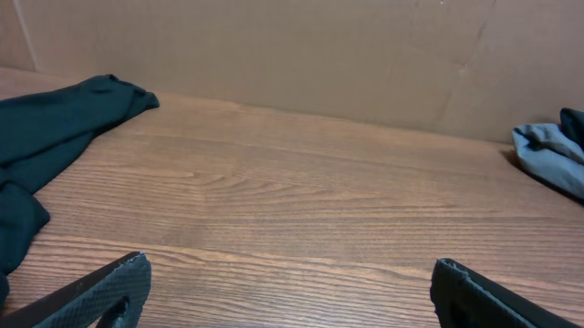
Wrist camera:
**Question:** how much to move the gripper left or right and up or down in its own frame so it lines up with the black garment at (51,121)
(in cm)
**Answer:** The gripper should go 31.2 centimeters left and 4.5 centimeters down.

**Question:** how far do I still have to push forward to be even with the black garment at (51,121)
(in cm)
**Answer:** Still 29.3 centimeters.

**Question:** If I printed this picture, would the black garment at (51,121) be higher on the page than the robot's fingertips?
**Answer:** Yes.

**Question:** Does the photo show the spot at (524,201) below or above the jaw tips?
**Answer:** In the photo, the spot at (524,201) is above the jaw tips.

